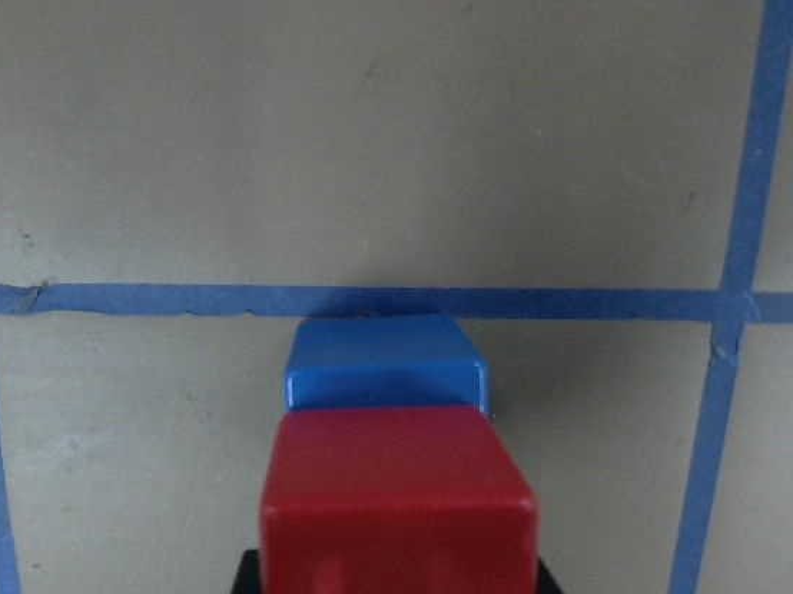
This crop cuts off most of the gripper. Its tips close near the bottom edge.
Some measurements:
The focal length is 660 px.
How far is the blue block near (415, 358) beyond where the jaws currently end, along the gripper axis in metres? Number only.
0.010
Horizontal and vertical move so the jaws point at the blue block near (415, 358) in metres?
0.007 right, 0.055 up
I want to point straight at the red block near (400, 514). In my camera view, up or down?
up
